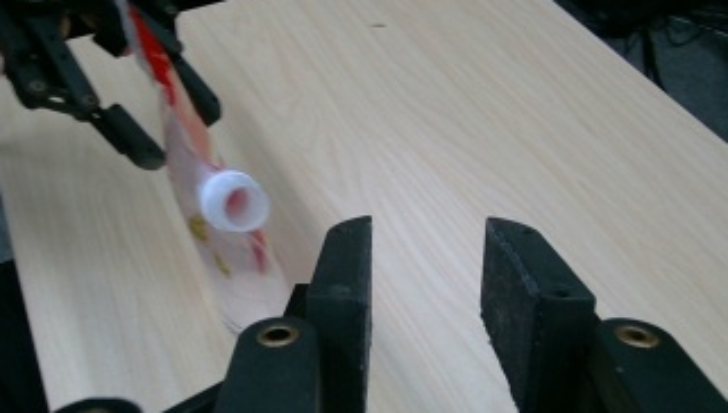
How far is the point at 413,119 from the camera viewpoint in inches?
18.28

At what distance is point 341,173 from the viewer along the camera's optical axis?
16.64 inches

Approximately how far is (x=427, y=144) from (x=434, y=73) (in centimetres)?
9.7

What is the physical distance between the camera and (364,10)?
1.828ft

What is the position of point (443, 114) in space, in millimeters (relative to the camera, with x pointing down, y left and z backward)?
(-87, -76, -469)

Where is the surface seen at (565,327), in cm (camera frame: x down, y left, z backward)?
(1.8, -3.0, -7.2)

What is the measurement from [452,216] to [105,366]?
271 millimetres

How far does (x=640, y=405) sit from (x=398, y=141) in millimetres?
400

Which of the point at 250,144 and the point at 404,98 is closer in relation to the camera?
the point at 250,144

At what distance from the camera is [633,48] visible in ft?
5.139

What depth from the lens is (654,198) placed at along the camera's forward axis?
42.2cm

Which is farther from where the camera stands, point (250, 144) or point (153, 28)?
point (250, 144)

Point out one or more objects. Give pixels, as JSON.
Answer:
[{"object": "white spout", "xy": [230, 203]}]

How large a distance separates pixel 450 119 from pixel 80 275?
0.331 meters

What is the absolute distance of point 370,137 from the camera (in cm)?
44.8

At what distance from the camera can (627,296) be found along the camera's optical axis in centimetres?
36.6

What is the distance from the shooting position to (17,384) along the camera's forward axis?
1.254 ft

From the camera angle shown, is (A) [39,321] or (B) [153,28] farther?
(A) [39,321]
